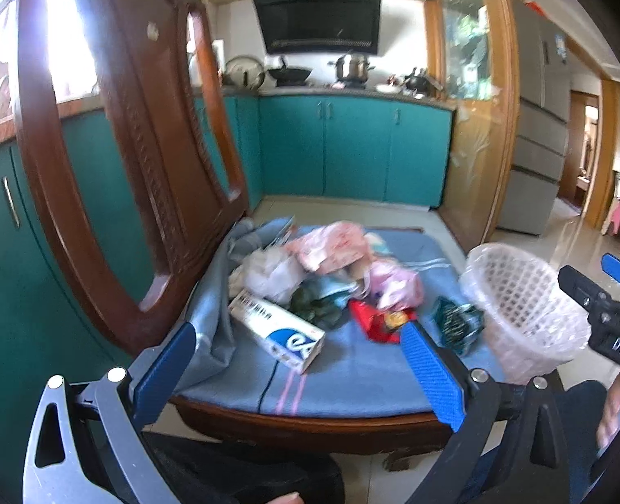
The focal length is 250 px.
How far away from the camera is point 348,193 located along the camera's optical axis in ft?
5.521

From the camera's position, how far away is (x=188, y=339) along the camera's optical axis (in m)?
0.094

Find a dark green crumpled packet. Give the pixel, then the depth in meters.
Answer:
(457,322), 0.258 meters

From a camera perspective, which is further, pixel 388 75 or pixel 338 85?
pixel 388 75

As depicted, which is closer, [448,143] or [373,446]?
[373,446]

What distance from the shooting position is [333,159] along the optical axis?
1.556m

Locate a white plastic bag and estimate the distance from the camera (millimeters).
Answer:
[269, 271], 305 millimeters

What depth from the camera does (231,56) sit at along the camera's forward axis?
5.200ft

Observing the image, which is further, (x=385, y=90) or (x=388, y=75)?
(x=388, y=75)

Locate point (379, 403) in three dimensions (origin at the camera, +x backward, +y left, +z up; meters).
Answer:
(-0.219, -0.073, -0.155)

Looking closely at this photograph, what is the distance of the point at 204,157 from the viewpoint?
0.346 meters

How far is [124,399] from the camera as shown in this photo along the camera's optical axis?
0.052 m

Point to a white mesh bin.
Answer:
(520, 312)

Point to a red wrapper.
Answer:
(375, 322)

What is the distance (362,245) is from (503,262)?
31.5cm

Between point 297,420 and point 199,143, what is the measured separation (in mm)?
388

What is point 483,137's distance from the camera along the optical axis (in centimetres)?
98.8

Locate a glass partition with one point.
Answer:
(475,132)

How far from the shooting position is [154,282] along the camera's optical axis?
0.251 m

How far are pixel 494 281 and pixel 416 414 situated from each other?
351 millimetres

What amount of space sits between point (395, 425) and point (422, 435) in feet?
0.176

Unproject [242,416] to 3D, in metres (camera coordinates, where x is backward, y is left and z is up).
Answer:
(-0.214, 0.068, -0.170)

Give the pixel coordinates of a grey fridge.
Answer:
(533,152)
